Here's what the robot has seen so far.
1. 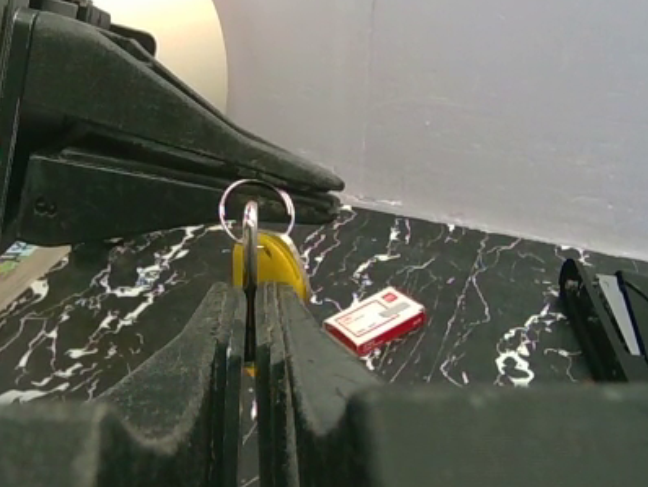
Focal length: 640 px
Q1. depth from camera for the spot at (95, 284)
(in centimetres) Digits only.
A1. 54.3

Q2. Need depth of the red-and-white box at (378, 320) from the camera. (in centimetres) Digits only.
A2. 48.6

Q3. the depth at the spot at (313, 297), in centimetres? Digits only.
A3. 52.8

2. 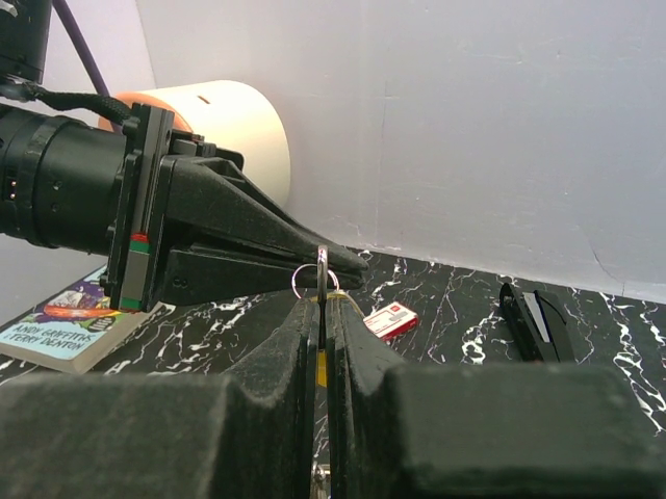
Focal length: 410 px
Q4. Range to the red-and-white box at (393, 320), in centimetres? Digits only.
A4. 48.9

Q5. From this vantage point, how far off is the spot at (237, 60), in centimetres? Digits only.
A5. 63.3

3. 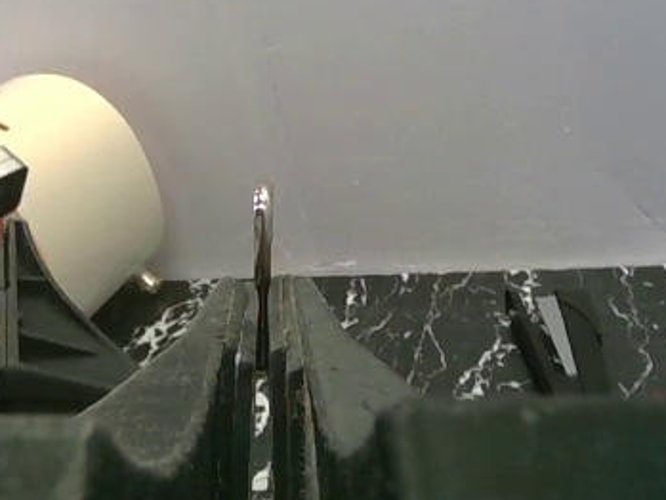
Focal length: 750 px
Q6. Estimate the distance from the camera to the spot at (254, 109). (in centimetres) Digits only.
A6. 70.6

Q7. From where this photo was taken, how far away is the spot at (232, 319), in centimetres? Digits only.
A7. 11.6

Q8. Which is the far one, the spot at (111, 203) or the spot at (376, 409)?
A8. spot at (111, 203)

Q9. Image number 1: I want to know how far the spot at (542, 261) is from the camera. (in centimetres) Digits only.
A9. 57.2

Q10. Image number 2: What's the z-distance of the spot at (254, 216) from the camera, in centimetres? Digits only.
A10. 15.1

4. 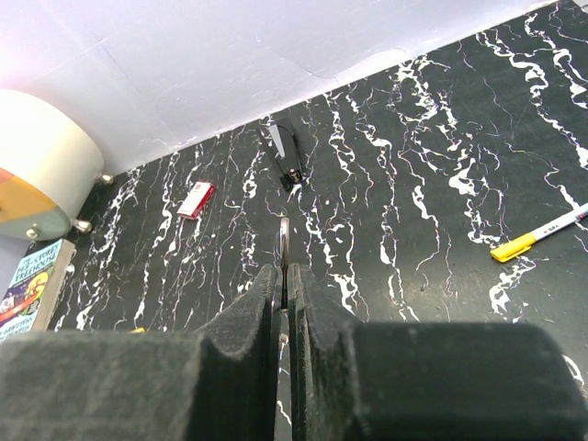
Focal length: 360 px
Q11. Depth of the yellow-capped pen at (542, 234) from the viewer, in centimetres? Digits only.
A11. 35.7

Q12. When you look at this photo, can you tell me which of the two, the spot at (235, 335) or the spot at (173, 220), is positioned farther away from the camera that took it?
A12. spot at (173, 220)

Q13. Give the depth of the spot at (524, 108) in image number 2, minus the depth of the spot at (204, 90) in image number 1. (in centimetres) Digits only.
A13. -9.8

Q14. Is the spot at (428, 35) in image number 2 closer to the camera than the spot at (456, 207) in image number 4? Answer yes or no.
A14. no

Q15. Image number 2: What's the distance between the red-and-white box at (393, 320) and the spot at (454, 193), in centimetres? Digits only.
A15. 21.7

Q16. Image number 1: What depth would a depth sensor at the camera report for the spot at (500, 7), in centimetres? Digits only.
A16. 53.7

